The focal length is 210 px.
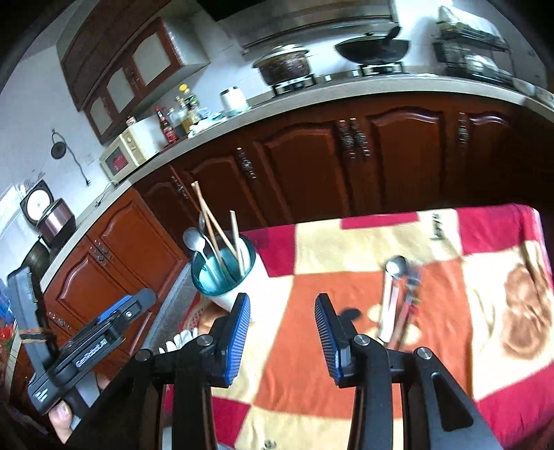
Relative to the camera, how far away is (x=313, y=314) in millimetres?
353

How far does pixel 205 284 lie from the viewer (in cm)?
35.6

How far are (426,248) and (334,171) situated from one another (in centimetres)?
50.0

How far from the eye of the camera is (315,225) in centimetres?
43.6

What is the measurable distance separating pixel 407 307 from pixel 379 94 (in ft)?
2.00

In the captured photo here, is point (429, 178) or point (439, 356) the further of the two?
point (429, 178)

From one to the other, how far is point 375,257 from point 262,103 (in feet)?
2.26

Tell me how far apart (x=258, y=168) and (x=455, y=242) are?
719mm

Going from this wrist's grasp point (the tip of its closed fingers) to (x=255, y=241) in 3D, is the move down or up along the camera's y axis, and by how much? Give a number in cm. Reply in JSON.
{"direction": "up", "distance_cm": 4.6}

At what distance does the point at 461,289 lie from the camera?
0.854 feet

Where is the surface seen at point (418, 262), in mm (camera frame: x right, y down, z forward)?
(253, 30, 330)

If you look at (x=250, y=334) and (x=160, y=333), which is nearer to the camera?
(x=250, y=334)

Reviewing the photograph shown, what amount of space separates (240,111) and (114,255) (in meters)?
0.98

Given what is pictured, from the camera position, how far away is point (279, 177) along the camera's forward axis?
32.17 inches

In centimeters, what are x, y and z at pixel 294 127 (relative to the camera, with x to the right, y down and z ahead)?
(5.2, -40.7, 65.3)

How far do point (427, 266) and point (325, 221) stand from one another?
0.22m

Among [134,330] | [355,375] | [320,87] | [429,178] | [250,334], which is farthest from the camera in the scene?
[134,330]

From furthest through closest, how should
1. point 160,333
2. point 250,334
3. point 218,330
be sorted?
point 160,333 → point 250,334 → point 218,330

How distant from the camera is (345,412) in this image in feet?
0.71

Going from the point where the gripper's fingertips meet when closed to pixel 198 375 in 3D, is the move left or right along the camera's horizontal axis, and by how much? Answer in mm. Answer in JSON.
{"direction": "left", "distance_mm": 29}

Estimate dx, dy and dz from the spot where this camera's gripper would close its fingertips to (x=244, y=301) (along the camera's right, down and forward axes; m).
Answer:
(-0.020, -0.006, -0.017)

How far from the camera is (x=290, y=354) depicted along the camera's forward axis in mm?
314

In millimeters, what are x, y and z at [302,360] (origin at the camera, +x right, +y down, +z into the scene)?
(36, 180, 299)

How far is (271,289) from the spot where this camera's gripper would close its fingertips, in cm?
30.3

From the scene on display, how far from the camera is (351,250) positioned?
1.296 feet

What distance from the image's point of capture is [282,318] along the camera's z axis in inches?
14.55

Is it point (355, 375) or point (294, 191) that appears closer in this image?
point (355, 375)
